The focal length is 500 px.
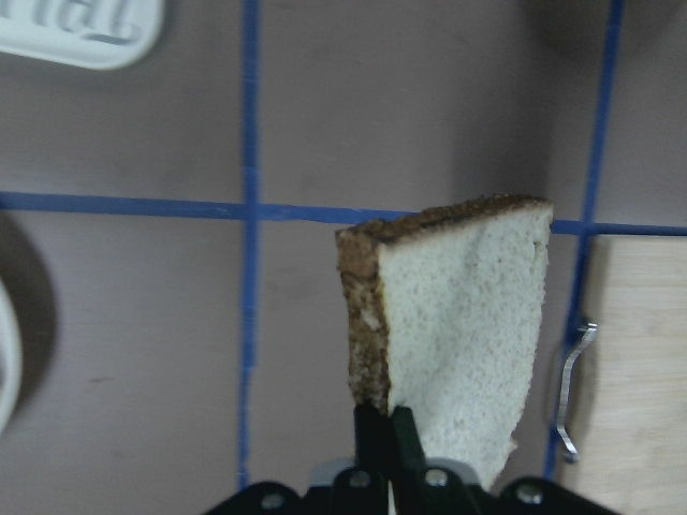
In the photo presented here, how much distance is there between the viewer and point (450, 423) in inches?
7.07

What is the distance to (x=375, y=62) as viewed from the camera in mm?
305

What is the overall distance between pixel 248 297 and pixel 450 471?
0.22 meters

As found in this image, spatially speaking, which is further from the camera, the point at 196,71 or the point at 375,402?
the point at 196,71

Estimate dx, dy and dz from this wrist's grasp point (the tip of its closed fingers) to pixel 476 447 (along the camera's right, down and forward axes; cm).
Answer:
(4.0, 1.9, 3.9)

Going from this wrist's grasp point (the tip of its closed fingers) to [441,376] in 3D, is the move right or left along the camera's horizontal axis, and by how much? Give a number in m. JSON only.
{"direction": "right", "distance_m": 0.021}

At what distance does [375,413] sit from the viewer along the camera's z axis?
150 mm

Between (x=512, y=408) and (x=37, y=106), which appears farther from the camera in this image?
(x=37, y=106)

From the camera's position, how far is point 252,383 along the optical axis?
1.089ft

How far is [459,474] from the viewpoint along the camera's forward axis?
116 mm

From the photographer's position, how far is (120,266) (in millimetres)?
300

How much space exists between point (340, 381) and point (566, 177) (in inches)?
8.30

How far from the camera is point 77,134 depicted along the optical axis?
0.28 meters

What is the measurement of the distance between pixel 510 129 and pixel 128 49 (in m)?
0.24

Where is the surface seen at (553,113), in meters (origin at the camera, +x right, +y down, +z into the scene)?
(0.139, -0.097, 0.335)

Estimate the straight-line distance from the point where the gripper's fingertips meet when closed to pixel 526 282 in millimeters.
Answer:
85

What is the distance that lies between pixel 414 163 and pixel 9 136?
235mm

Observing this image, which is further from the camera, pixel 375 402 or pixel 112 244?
pixel 112 244

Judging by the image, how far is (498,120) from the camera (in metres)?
0.33

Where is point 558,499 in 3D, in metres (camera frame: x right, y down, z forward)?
(0.044, 0.050, 0.103)

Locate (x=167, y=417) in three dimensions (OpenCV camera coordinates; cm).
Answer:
(-11.6, 10.4, 32.5)

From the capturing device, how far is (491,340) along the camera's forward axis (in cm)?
18.9

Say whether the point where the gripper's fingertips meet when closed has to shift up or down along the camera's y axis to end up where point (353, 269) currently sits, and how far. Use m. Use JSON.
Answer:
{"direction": "up", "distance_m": 0.054}

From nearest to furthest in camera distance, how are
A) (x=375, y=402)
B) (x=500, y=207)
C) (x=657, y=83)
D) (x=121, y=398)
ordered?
(x=375, y=402)
(x=500, y=207)
(x=121, y=398)
(x=657, y=83)

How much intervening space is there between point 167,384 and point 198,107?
17.4 cm

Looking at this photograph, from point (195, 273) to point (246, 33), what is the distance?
5.69 inches

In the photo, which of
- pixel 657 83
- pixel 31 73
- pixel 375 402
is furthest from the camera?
pixel 657 83
